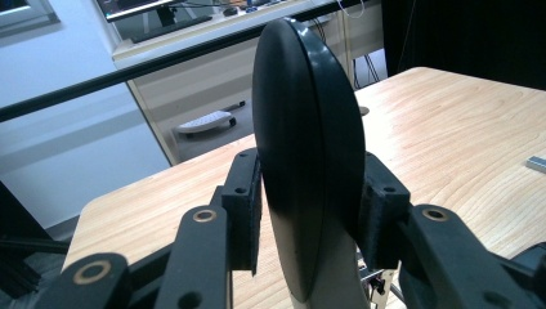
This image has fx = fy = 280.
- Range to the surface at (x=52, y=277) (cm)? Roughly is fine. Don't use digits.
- one hundred twenty-one centimetres
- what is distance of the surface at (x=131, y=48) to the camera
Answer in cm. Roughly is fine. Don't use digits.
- one hundred thirty centimetres
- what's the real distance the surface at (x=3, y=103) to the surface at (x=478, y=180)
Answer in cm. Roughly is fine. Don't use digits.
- one hundred fifty-eight centimetres
